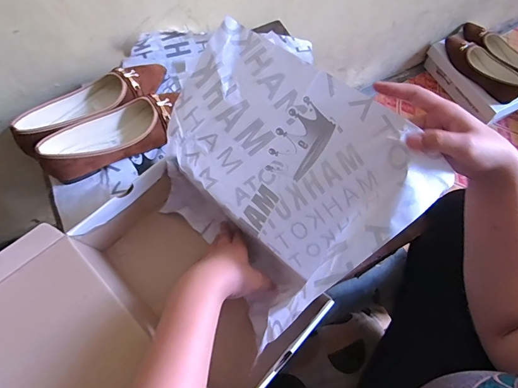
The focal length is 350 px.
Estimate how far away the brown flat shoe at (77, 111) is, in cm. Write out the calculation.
Edge pixels: (16, 143), (162, 65)
True span across the view ≈ 26.6 cm
Span in pixels = √((162 − 16)² + (143 − 65)²) = 166 px
Distance = focal length × true span / span in pixels = 350 × 26.6 / 166 = 56.1 cm
